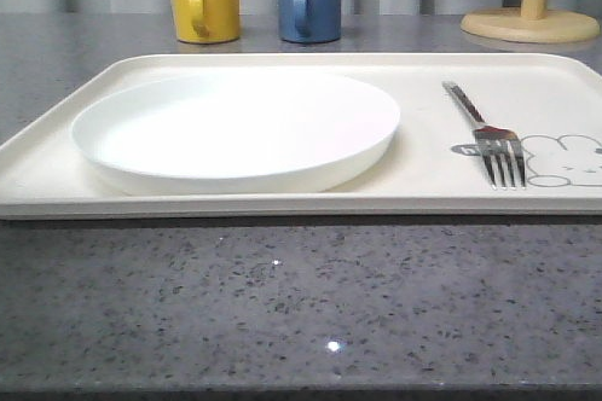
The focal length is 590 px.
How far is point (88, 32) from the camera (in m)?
0.85
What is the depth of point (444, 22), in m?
0.79
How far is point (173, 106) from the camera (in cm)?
40.3
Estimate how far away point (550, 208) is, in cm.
26.8
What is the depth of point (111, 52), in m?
0.86
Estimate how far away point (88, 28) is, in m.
0.85
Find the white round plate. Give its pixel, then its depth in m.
(127, 135), 0.364 m
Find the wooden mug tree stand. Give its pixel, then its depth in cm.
(532, 22), 66.5 cm
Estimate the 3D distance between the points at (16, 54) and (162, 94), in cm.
51.9
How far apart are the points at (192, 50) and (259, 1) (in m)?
0.19
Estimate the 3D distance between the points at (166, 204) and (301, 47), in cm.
37.8
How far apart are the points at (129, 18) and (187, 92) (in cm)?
43.2
